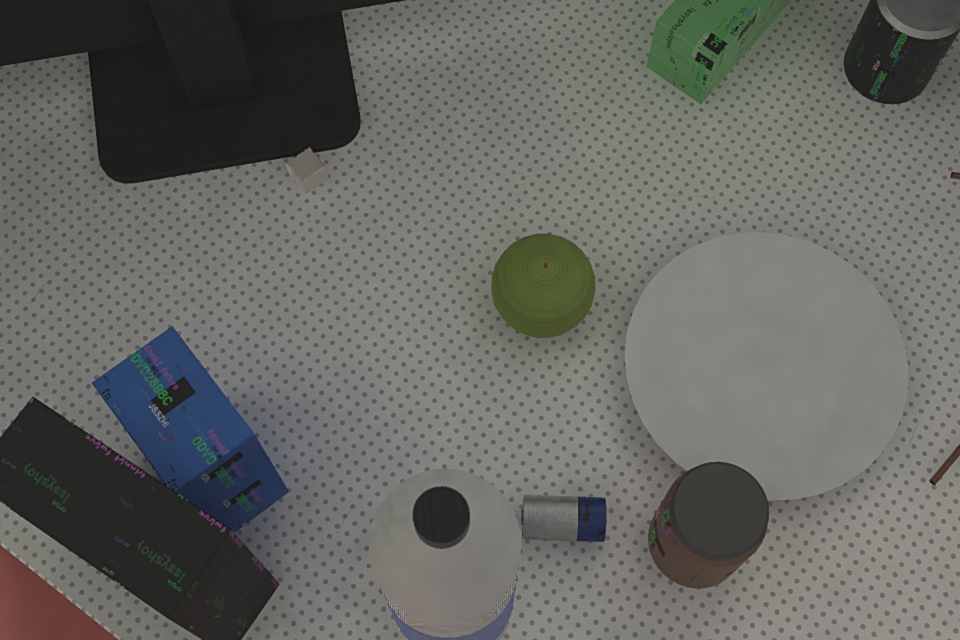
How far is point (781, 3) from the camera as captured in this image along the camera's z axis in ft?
3.719

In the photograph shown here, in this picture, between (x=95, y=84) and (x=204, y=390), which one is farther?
(x=95, y=84)

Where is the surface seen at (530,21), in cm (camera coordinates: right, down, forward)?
(4.4, -26.0, 115.4)

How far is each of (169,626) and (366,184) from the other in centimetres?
38.5

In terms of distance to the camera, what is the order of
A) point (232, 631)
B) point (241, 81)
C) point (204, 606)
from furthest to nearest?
point (241, 81), point (232, 631), point (204, 606)

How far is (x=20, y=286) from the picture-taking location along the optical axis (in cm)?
106.8

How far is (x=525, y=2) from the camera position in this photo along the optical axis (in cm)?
116.1

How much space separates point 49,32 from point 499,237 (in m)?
0.385

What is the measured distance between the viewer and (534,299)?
990 mm

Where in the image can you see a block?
[307,170]

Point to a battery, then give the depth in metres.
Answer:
(563,518), 0.969 metres

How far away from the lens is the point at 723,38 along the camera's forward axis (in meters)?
1.064

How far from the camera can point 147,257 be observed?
1.077 m

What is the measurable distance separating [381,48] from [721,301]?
1.199ft

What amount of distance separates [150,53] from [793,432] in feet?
2.037

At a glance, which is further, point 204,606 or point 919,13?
point 919,13

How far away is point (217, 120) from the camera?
1109mm

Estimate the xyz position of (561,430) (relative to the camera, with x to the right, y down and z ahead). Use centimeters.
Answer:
(6.3, 8.6, 102.6)

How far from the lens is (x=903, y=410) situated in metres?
1.007
